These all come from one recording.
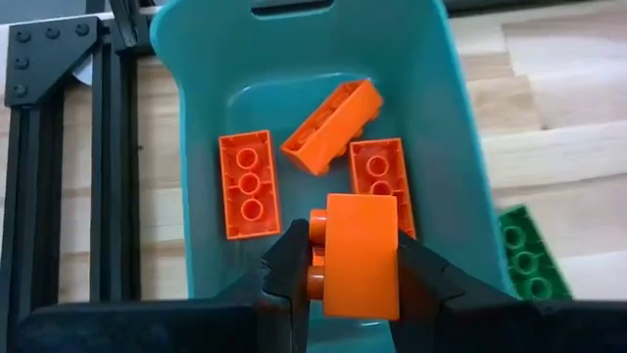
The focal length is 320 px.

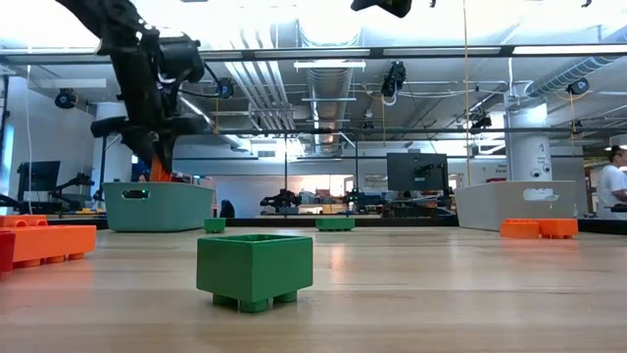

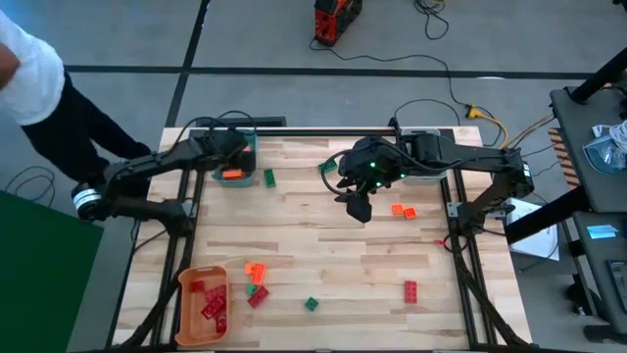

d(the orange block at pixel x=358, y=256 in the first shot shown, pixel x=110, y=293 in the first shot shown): 179 millimetres
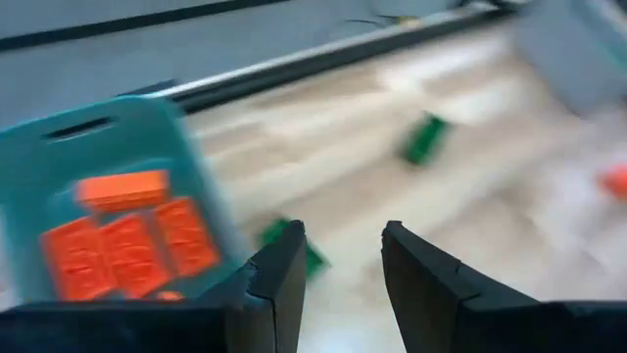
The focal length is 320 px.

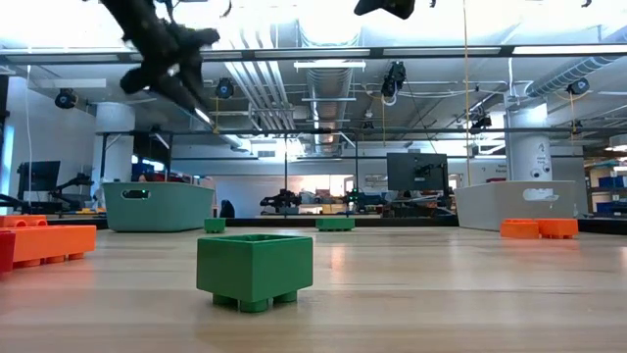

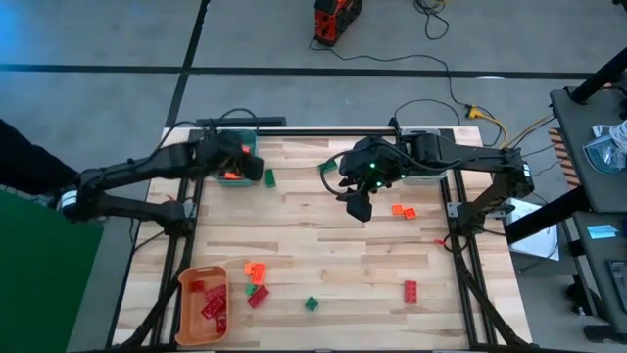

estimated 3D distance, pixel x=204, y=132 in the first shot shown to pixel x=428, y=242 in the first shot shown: 150 millimetres
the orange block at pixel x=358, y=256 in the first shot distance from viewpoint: 83 millimetres
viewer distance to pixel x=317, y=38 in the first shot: 199 millimetres
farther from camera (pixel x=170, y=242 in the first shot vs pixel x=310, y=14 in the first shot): pixel x=170, y=242 in the first shot
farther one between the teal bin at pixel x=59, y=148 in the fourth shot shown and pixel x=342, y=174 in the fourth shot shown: pixel x=342, y=174 in the fourth shot shown
